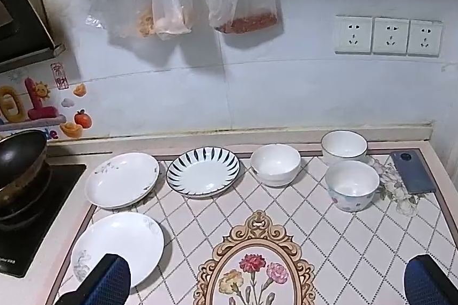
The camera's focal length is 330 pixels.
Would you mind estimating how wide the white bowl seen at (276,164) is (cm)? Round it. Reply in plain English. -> To grasp the white bowl seen at (276,164), the gripper must open about 12 centimeters.
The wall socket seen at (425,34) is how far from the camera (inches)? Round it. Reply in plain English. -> From the viewpoint of this photo, the wall socket seen at (425,34) is 28 inches away.
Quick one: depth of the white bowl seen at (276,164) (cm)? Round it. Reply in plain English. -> From the lens, the white bowl seen at (276,164) is about 79 centimeters away.
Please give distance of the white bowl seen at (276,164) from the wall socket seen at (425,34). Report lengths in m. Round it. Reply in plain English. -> A string stretched from the white bowl seen at (276,164) to the wall socket seen at (425,34) would measure 0.49 meters.
